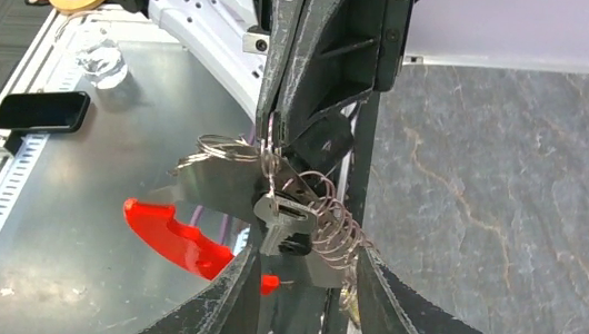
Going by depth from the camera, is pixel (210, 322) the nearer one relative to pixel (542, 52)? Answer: yep
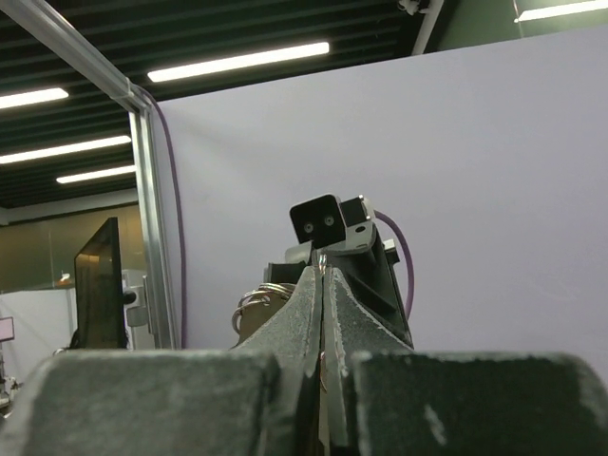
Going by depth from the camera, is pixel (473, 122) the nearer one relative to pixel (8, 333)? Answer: yep
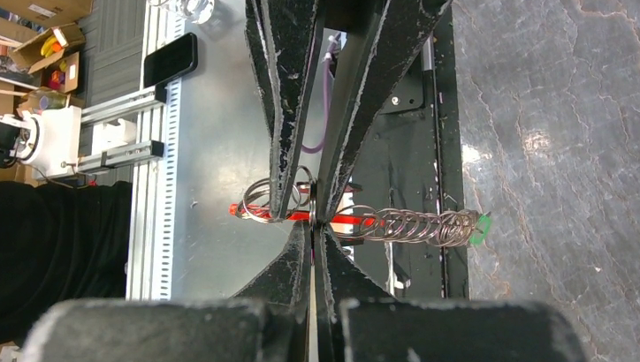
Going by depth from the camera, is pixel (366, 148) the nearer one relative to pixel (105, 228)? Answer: yep
